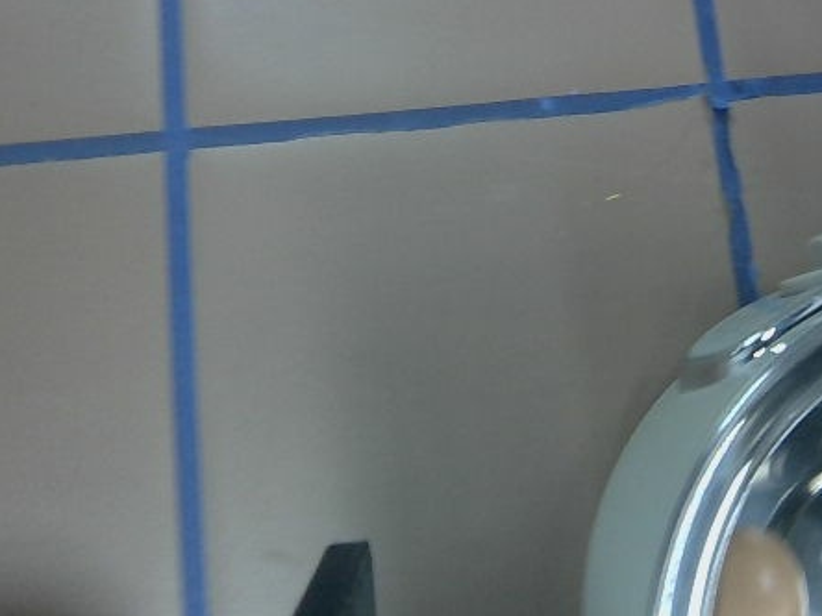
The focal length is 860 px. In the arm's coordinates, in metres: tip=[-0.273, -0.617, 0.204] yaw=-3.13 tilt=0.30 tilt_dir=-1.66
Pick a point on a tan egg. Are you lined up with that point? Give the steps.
Tan egg: at (761, 602)
Spot straight below the gripper: (549, 494)
Error right in the picture ≈ 0.070 m
Error up in the picture ≈ -0.032 m
Picture right, in the arm's axes = (cos(yaw), sin(yaw)) = (cos(-3.13), sin(-3.13)) = (-1.000, -0.012)
Picture up, in the arm's axes = (-sin(yaw), cos(yaw)) = (0.012, -1.000)
Move = error right × picture right + error up × picture up = 0.070 × (-1.000, -0.012) + (-0.032) × (0.012, -1.000) = (-0.070, 0.031) m
Goal = tip + move = (-0.273, -0.617) + (-0.070, 0.031) = (-0.343, -0.586) m
Distance to move = √((-0.070)² + 0.031²) = 0.077 m
Lined up (within 0.02 m)? 0.077 ≥ 0.02, so no
